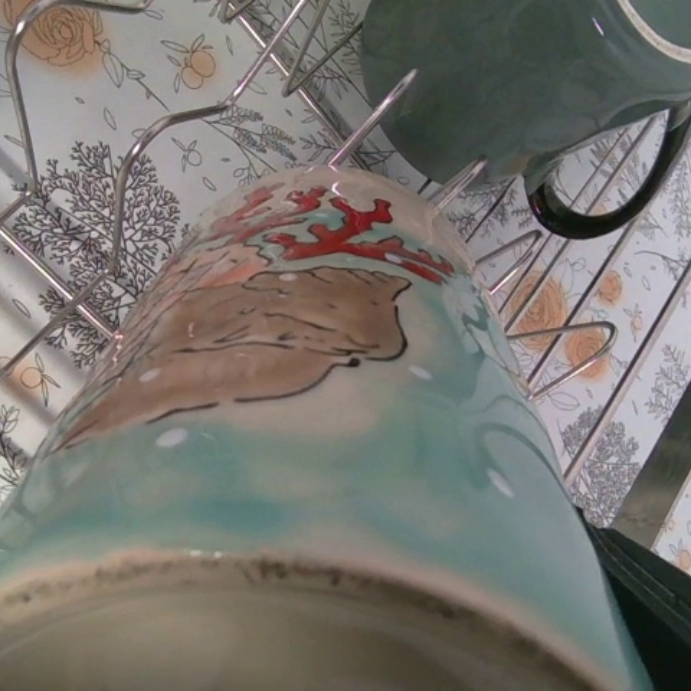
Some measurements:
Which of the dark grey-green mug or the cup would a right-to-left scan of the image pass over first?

the dark grey-green mug

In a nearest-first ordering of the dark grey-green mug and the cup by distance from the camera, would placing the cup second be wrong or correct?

wrong

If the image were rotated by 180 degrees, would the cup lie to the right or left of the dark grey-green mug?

right

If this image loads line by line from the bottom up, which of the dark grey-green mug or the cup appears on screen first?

the cup

